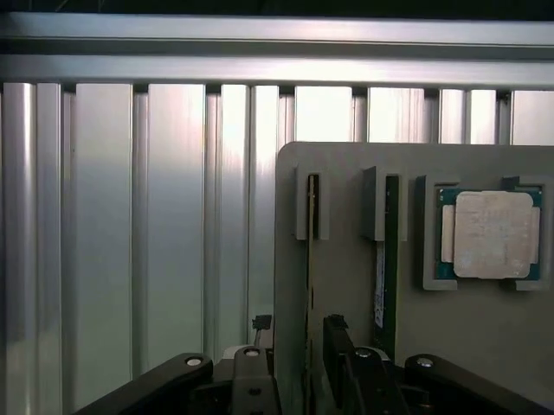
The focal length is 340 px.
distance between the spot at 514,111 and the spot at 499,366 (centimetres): 14.0
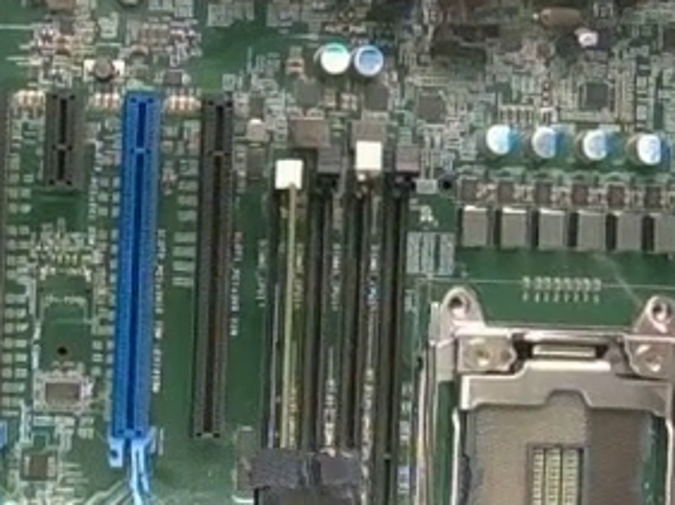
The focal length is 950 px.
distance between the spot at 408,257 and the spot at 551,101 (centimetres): 5.8
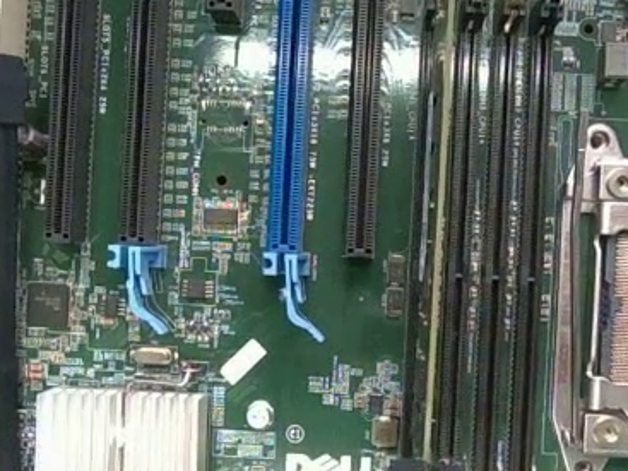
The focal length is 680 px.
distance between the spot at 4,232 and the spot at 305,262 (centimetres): 8.0
